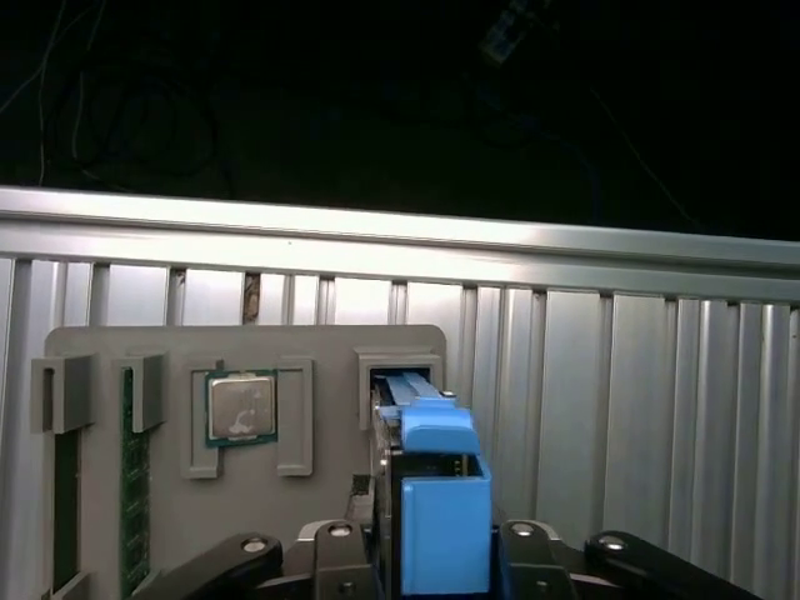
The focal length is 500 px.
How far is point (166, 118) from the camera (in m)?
1.07
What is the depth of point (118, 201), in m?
0.26
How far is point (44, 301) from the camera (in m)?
0.26
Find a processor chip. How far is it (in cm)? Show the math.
Position in the image: (240, 396)
Edge pixels: (241, 371), (241, 444)
Span in the image = 444 − 371 = 73 px
Actual span ≈ 3.7 cm
Depth = focal length × actual span ÷ span in the image = 500 × 3.7 ÷ 73 = 25.3 cm
